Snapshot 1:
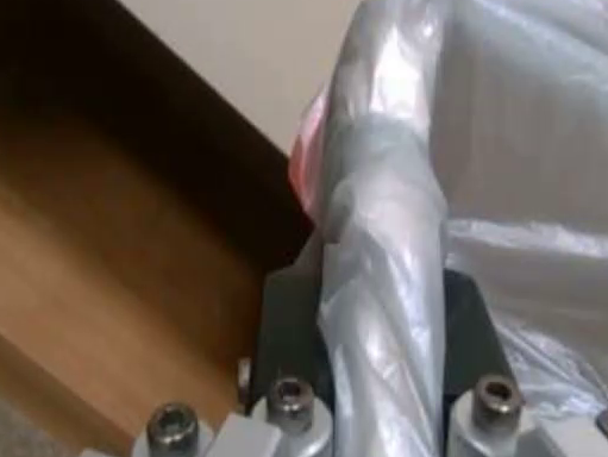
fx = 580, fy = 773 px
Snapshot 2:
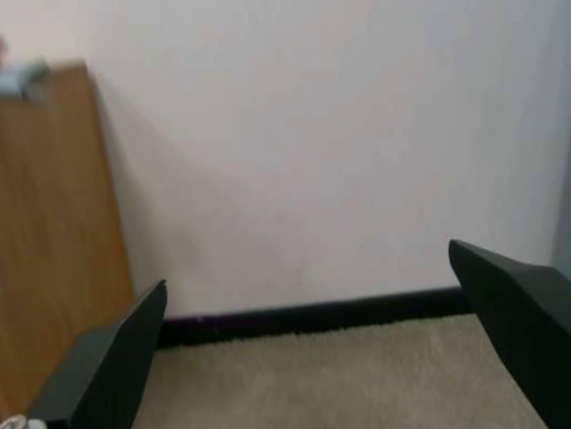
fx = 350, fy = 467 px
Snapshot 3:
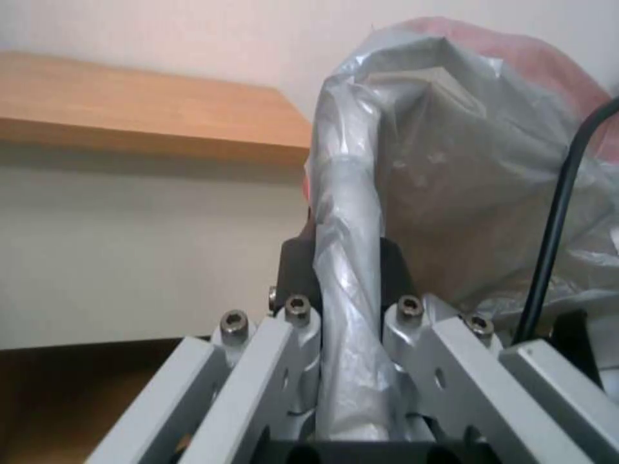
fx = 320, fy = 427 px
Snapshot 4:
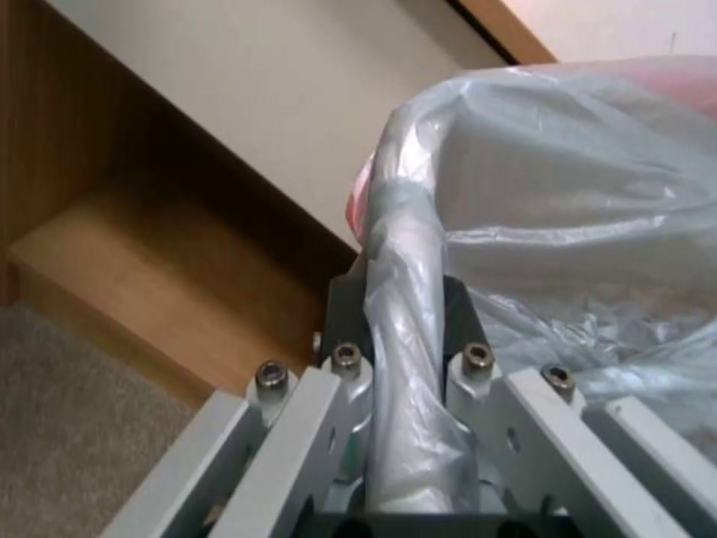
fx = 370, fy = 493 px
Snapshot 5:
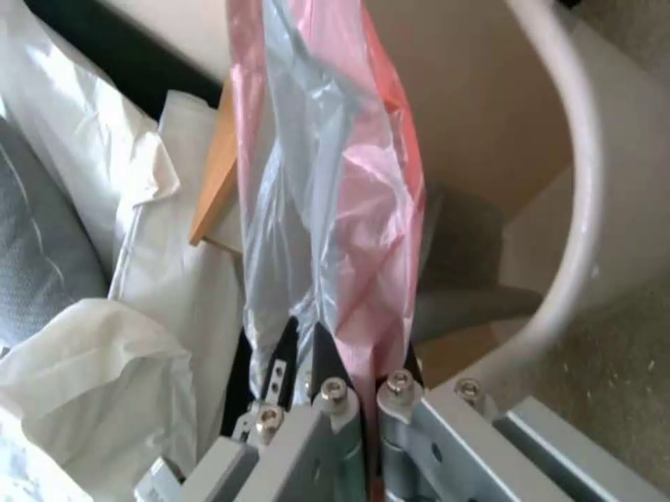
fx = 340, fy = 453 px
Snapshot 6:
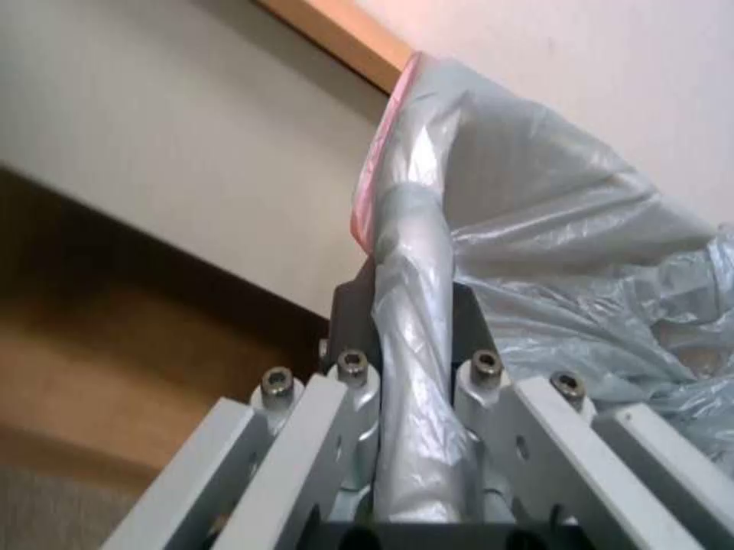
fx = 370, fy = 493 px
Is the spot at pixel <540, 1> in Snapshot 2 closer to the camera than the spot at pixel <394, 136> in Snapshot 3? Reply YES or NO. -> NO.
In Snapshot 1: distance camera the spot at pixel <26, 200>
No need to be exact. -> 44 centimetres.
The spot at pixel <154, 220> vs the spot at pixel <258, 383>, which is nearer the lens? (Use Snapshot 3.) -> The spot at pixel <258, 383>.
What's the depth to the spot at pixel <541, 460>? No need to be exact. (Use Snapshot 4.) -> 8 centimetres.
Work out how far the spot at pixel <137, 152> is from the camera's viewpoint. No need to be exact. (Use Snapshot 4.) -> 50 centimetres.
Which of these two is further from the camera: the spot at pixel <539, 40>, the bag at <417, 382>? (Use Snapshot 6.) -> The spot at pixel <539, 40>.
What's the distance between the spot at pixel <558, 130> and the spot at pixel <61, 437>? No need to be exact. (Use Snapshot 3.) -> 61 centimetres.
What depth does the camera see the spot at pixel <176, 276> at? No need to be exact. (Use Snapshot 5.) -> 56 centimetres.
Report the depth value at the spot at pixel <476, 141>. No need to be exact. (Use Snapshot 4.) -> 14 centimetres.
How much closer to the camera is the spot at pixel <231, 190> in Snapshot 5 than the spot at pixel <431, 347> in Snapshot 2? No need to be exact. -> 26 centimetres.
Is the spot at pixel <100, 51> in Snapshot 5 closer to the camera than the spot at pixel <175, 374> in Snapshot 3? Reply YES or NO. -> NO.
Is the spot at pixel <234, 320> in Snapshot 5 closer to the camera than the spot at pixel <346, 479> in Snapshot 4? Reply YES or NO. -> NO.
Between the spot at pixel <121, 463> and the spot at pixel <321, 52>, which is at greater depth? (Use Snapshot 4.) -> The spot at pixel <121, 463>.
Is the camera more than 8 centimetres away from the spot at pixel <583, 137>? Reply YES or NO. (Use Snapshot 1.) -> YES.
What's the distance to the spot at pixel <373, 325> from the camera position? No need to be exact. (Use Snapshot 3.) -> 10 centimetres.
